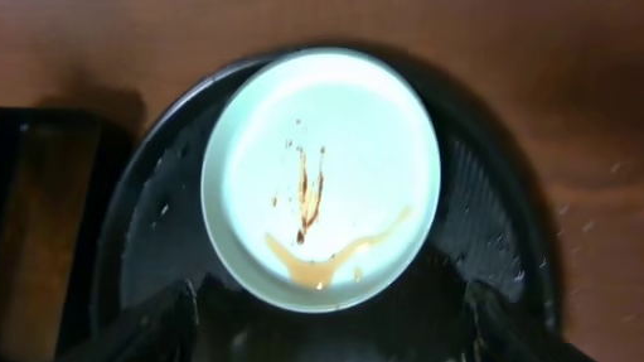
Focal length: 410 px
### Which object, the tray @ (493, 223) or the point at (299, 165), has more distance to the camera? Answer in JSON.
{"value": "point at (299, 165)"}

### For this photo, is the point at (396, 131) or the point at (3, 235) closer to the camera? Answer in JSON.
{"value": "point at (396, 131)"}

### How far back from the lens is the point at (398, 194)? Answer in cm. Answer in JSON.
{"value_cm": 28.1}

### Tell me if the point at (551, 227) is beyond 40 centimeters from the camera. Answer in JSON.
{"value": false}

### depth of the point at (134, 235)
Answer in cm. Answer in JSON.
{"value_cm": 37.3}

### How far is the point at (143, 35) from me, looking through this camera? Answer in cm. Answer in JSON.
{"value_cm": 41.7}

